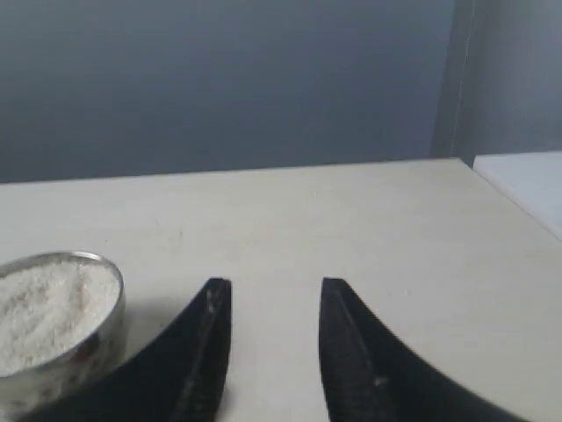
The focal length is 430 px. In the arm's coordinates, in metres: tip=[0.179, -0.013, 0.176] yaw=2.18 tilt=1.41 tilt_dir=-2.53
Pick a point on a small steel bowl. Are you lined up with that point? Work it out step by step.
Small steel bowl: at (36, 386)
Where the gripper would land if lowered straight down: below the image
Gap right in the image ≈ -0.162 m
Gap up in the image ≈ 0.097 m
Image right, in the arm's axes = (cos(yaw), sin(yaw)) = (cos(2.18), sin(2.18)) = (-0.572, 0.820)
Image up, in the arm's axes = (-sin(yaw), cos(yaw)) = (-0.820, -0.572)
Move = gap right × image right + gap up × image up = -0.162 × (-0.572, 0.820) + 0.097 × (-0.820, -0.572) = (0.013, -0.188) m
Target = tip + move = (0.179, -0.013) + (0.013, -0.188) = (0.192, -0.201) m
Length of the move = √(0.013² + (-0.188)²) = 0.188 m
Lined up (within 0.02 m)? 0.188 ≥ 0.02, so no
